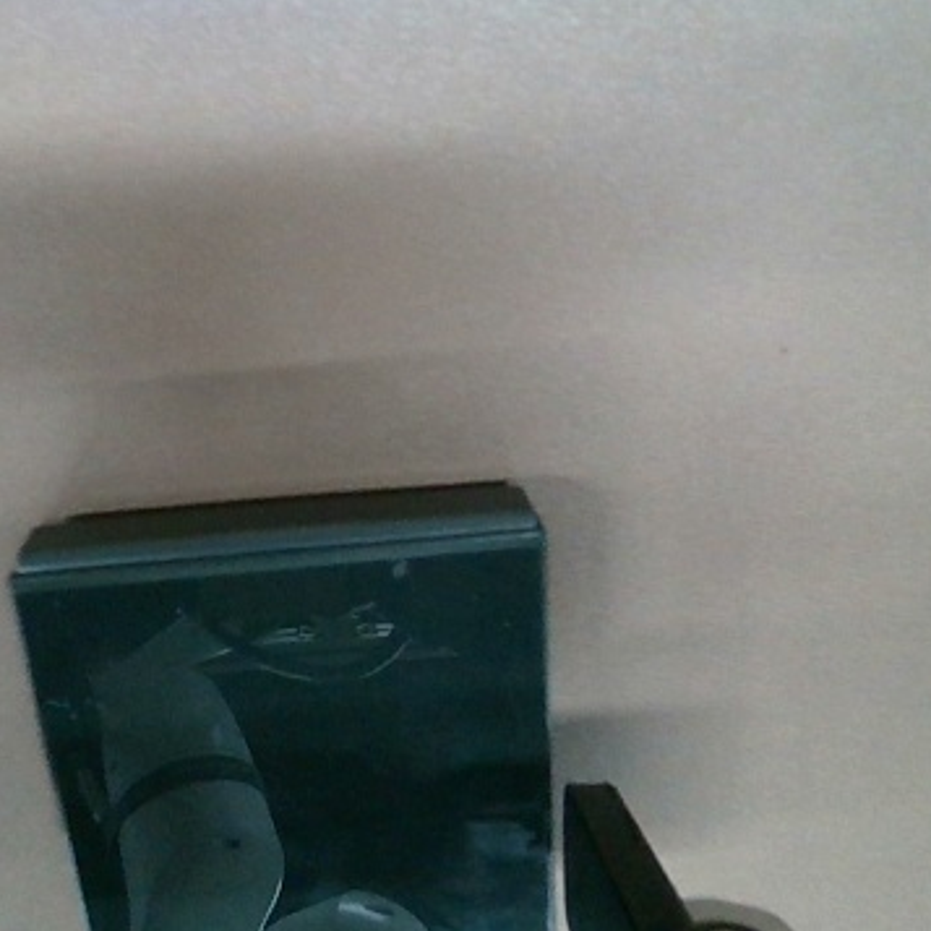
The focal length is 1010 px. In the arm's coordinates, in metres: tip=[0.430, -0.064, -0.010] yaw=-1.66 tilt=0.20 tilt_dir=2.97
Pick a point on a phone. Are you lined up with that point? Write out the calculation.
Phone: pixel (290, 775)
Spot straight below the gripper: (268, 806)
Error right in the image ≈ 0.005 m
Error up in the image ≈ 0.016 m
Image right, in the arm's axes = (cos(yaw), sin(yaw)) = (cos(-1.66), sin(-1.66)) = (-0.089, -0.996)
Image up, in the arm's axes = (-sin(yaw), cos(yaw)) = (0.996, -0.089)
Move = error right × image right + error up × image up = 0.005 × (-0.089, -0.996) + 0.016 × (0.996, -0.089) = (0.015, -0.006) m
Goal = tip + move = (0.430, -0.064) + (0.015, -0.006) = (0.445, -0.070) m
Length of the move = √(0.015² + (-0.006)²) = 0.016 m
Lined up (within 0.02 m)? 0.016 < 0.02, so yes
